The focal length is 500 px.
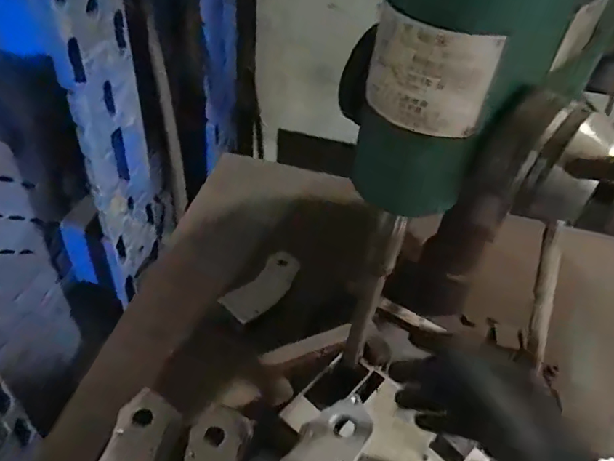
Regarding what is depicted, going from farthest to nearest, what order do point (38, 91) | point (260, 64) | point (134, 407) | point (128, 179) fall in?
point (260, 64) → point (128, 179) → point (38, 91) → point (134, 407)

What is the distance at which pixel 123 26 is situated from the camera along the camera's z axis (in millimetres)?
763

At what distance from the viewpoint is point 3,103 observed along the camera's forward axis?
735 millimetres

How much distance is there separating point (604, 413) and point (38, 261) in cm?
94.7

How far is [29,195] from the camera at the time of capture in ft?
2.71

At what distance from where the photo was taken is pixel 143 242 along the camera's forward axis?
1017mm

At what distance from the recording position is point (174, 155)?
0.98m

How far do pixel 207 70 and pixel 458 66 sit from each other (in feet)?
3.12

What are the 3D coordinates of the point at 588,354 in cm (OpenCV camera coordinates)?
(39.6, 17.4, 70.7)

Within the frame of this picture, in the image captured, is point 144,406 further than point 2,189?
No

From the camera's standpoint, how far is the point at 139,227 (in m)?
0.99

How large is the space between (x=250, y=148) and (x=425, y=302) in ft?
3.25

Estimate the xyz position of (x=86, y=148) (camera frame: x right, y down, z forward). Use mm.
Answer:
(-343, -127, 778)

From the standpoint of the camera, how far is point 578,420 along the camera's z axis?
0.70 metres

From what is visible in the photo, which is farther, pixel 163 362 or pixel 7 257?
pixel 7 257

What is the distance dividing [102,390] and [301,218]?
41.3cm

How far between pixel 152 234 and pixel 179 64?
38.5cm

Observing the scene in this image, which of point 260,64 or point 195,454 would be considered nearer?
point 195,454

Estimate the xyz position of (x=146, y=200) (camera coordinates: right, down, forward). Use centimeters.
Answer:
(-31.3, -5.9, 97.8)

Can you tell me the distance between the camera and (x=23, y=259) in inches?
34.45

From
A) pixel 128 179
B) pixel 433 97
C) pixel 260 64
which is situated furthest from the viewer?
pixel 260 64

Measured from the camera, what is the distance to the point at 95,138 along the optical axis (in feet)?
2.58

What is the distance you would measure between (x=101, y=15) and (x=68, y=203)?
14.55 inches
